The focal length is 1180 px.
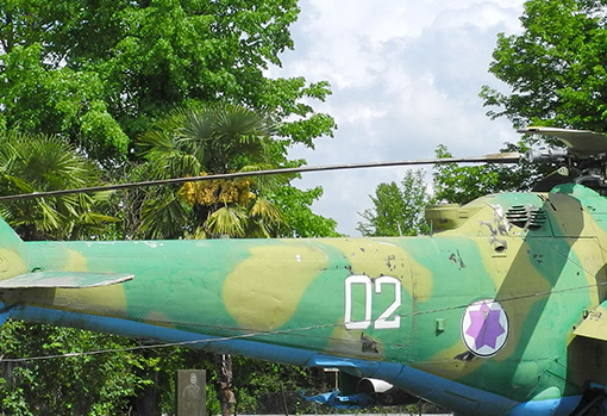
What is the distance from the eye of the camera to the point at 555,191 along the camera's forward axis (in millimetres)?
20382

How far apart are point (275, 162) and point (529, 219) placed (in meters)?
13.2

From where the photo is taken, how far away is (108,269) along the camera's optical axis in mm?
13699

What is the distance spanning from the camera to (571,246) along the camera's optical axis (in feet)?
66.3

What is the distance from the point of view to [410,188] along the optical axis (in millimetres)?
71932

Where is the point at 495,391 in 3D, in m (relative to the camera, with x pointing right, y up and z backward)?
(3.03, -2.90, -18.81)

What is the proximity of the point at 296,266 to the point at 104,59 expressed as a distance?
24195 millimetres

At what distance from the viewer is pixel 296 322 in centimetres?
1568

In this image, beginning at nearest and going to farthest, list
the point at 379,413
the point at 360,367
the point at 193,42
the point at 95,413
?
the point at 360,367, the point at 95,413, the point at 193,42, the point at 379,413

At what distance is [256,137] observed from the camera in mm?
30404

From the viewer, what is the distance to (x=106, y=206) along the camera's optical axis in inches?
1268

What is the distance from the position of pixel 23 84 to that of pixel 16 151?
9.97m

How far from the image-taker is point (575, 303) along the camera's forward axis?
2000 cm

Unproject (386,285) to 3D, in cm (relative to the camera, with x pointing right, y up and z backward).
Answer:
(117, -110, -1686)

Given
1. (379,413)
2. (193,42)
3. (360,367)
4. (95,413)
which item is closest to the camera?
(360,367)

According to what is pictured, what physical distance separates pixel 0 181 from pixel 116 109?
11.3 meters

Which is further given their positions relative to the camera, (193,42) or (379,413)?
(379,413)

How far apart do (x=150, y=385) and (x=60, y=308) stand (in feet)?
77.1

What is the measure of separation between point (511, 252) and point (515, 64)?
20761 mm

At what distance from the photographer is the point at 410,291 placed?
56.3 ft

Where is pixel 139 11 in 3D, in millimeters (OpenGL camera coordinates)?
(-5097, 6107, -36749)

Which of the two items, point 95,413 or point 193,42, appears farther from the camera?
point 193,42

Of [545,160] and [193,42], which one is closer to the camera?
[545,160]
